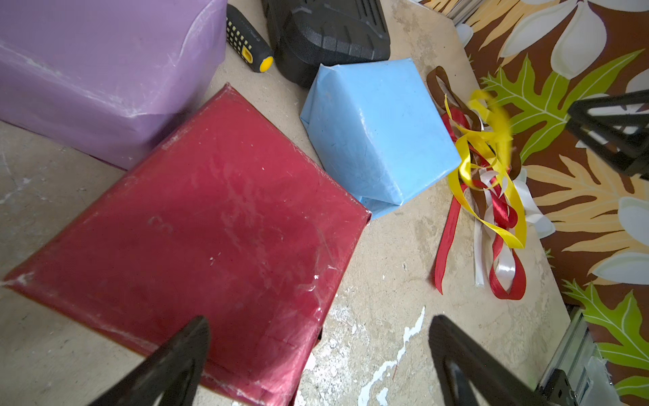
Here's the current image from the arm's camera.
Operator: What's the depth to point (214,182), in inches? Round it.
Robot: 5 in from the camera.
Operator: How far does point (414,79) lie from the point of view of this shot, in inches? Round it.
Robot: That's 10 in.
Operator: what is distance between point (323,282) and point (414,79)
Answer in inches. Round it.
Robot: Straight line: 9 in.
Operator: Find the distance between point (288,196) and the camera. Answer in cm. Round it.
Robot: 15 cm.
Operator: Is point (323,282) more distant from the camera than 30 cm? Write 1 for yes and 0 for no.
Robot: 0
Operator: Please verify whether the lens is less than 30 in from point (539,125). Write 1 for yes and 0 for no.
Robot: 1
